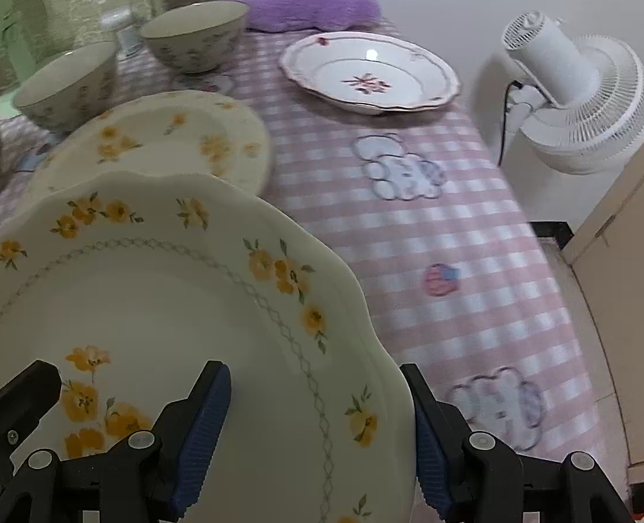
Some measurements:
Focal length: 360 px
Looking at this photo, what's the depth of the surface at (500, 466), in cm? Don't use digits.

Six centimetres

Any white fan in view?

Yes

